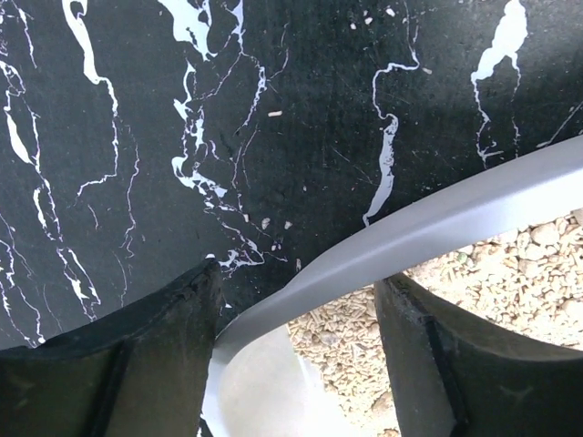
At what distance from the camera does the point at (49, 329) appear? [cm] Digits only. 29.5
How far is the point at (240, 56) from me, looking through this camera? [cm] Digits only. 16.7
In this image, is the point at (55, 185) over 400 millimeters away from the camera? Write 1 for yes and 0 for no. 0
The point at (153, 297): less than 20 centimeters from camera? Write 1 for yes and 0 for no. 1
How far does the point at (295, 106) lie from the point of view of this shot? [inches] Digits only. 6.7
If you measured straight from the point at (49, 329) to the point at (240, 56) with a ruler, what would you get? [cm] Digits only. 25.4
